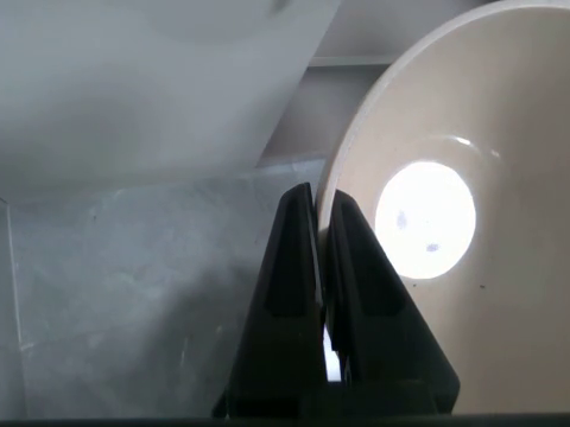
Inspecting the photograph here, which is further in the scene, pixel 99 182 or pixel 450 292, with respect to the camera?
pixel 99 182

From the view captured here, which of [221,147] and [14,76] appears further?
[221,147]

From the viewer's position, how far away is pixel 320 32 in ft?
1.236

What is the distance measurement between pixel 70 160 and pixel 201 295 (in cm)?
35.4

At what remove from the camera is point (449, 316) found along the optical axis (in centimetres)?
16.8

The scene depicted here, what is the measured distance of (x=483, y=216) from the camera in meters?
0.176

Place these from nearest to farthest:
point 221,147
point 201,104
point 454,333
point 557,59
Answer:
point 557,59 → point 454,333 → point 201,104 → point 221,147

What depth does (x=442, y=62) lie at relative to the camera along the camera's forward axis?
0.127 meters

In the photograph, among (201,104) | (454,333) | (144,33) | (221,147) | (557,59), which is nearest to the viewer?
(557,59)

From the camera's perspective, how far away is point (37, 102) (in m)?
0.368

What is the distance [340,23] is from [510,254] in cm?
38.4

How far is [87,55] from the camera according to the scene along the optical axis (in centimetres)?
32.4

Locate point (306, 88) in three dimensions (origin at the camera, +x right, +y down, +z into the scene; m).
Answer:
(0.042, -0.242, 0.750)

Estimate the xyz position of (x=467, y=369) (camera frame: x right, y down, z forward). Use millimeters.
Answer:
(73, 63, 153)

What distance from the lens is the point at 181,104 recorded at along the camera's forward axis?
17.33 inches

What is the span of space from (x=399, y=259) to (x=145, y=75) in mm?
312

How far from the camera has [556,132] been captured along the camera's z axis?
0.152 metres

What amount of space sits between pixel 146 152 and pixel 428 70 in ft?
1.544

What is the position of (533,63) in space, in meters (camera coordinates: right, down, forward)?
(0.086, -0.052, 0.132)

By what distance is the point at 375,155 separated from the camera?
6.09 inches

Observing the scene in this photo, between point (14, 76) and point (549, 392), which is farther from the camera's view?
point (14, 76)

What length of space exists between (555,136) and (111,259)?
0.715 meters
